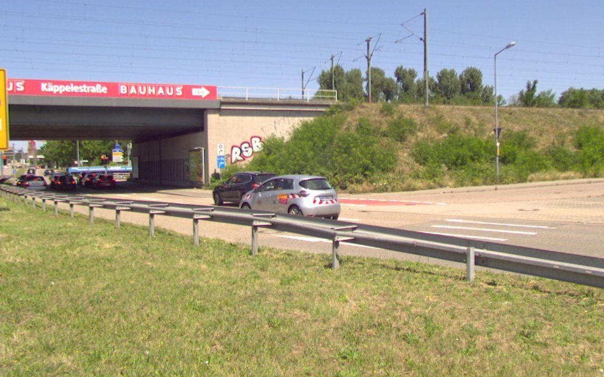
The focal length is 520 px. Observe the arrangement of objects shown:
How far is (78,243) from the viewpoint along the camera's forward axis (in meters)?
10.9

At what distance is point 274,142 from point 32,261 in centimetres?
3024

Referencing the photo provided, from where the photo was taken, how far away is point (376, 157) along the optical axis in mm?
33345

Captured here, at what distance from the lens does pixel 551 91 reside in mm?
63474

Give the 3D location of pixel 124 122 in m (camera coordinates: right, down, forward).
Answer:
(-13.42, -4.85, 39.23)

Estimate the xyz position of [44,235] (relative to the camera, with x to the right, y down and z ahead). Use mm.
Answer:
(-5842, 1029, 11877)

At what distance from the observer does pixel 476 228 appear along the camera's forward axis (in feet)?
47.5

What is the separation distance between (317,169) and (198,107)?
36.9 ft

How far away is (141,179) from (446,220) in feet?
165

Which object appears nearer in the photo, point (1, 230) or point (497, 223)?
point (1, 230)

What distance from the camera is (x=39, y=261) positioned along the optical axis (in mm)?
8870

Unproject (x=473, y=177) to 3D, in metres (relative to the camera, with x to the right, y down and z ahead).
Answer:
(11.08, -0.73, 33.18)

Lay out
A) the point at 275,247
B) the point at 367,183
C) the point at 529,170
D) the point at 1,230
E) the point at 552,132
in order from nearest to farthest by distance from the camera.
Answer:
1. the point at 275,247
2. the point at 1,230
3. the point at 367,183
4. the point at 529,170
5. the point at 552,132

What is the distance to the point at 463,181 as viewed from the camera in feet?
107

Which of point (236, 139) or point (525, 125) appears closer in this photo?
point (236, 139)

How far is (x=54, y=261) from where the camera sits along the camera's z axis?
29.0 ft

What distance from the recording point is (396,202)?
25.6 m

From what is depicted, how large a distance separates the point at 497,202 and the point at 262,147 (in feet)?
63.0

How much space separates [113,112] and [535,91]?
49.7m

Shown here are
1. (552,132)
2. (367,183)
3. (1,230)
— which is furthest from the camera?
(552,132)

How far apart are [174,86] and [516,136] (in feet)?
89.8

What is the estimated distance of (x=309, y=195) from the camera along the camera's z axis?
15540mm

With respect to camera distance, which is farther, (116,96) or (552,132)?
(552,132)
